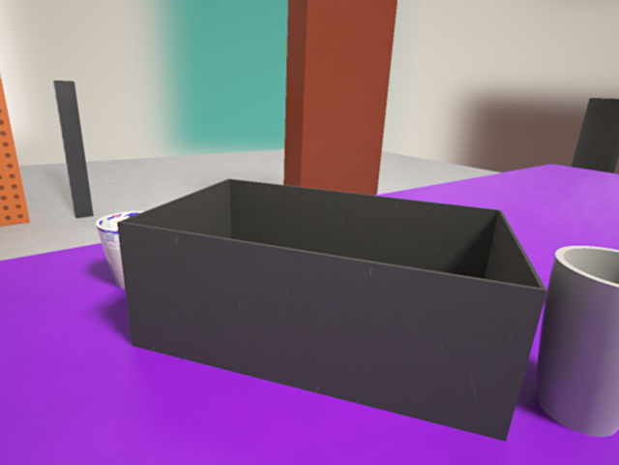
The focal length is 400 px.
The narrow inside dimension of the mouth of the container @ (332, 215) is 13.7 cm.
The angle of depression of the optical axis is 20 deg.
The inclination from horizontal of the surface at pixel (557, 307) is 87 deg.
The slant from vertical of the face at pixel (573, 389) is 8 deg.
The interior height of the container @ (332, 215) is 8.6 cm.
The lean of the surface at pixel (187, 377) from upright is 90 deg.
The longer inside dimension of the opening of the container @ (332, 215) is 22.9 cm.
